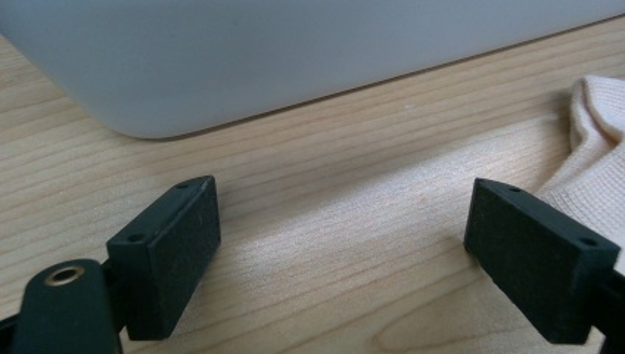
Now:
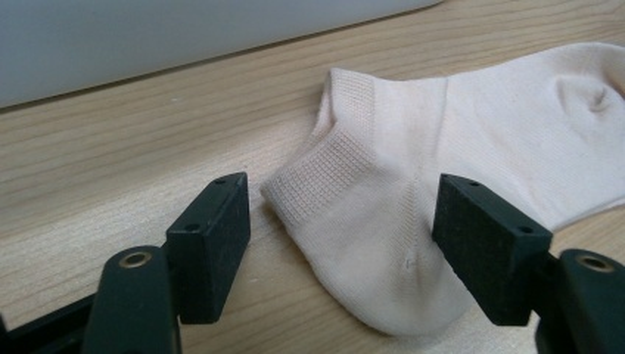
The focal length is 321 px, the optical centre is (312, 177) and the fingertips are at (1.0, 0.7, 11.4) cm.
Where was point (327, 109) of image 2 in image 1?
[590, 121]
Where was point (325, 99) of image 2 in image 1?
[580, 110]
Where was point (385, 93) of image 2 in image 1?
out of view
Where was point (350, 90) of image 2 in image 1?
[613, 100]
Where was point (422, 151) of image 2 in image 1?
out of view
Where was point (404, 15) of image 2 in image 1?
out of view
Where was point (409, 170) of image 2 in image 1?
out of view
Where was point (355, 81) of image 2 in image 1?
[619, 90]
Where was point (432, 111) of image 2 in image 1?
out of view
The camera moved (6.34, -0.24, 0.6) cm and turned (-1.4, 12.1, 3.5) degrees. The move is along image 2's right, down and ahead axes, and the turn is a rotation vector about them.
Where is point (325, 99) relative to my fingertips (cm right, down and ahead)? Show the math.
Same point in image 1: (580, 110)
Lens distortion: small
Without the rotation = (580, 110) rotated by (1.4, -12.1, -3.5) degrees = (478, 99)
Disparity in x = 478 - 325 = 153 px
Pixels from centre = 478 - 312 = 166 px
Depth = (focal length * move right - pixels from centre * move ahead) / disparity = (321 * 6.34 - 166 * 0.6) / 153 = (2035.14 - 99.6) / 153 = 1935.54 / 153 = 12.7 cm
Right of the camera = (x - centre x) * depth / focal length = (325 - 312) * 12.7 / 321 = 0.5 cm
Down from the camera = (y - centre y) * depth / focal length = (99 - 177) * 12.7 / 321 = -3.1 cm
Offset = (right, down, depth) - fingertips = (0.5, -3.1, 12.7) - (1.0, 0.7, 11.4) = (-0.5, -3.8, 1.3) cm
Between the fingers? no
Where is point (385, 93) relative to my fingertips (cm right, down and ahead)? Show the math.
Same point in image 1: out of view, so can't triangulate
Depth ≈ 13.0 cm
Right of the camera = (x - centre x) * depth / focal length = (385 - 312) * 13.0 / 321 = 3.0 cm
Down from the camera = (y - centre y) * depth / focal length = (93 - 177) * 13.0 / 321 = -3.4 cm
Offset = (right, down, depth) - fingertips = (3.0, -3.4, 13.0) - (1.0, 0.7, 11.4) = (2.0, -4.1, 1.6) cm
Between the fingers? no
